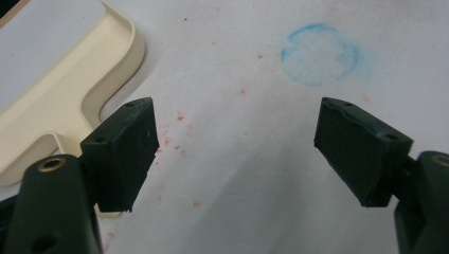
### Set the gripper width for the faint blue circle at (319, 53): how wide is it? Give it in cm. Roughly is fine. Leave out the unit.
4

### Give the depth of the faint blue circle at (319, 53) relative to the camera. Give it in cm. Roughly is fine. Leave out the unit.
15

